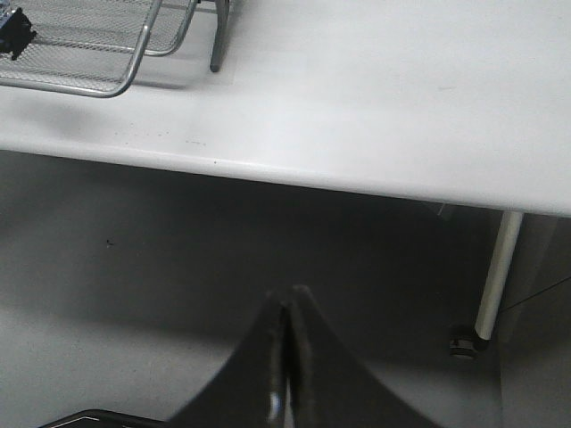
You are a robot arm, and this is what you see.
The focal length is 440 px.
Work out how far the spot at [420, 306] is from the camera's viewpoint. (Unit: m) 1.096 m
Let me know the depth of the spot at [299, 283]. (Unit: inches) 44.4 in
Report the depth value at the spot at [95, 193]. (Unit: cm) 124.6 cm
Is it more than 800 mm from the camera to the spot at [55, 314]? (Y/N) Y
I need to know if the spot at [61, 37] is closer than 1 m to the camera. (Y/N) Y
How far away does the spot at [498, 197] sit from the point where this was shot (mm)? 411 mm
